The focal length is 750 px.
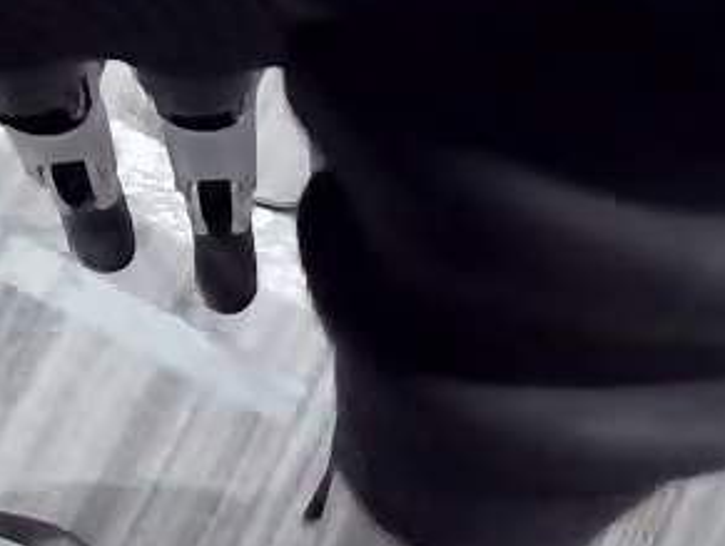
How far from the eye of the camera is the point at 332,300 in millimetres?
79

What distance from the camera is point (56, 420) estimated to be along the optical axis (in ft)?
1.78

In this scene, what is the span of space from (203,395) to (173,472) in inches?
2.50

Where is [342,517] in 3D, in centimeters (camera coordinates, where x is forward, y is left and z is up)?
(10.4, 0.3, -3.5)

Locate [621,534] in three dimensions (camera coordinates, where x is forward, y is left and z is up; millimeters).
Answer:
(644, -224, -228)

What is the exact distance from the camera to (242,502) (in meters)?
0.56

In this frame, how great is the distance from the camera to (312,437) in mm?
586

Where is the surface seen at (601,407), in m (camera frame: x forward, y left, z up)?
(0.069, -0.021, -0.012)

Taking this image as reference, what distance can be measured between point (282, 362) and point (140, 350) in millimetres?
110

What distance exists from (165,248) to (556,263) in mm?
549

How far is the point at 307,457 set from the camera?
1.912 ft

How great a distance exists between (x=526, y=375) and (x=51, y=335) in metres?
0.54

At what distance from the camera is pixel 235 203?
0.19 meters

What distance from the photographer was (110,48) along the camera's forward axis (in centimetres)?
9.9

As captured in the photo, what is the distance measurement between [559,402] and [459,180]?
0.077 feet

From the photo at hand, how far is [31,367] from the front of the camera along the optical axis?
1.786 feet

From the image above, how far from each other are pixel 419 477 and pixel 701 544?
0.69 metres

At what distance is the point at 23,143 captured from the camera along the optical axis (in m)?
0.16
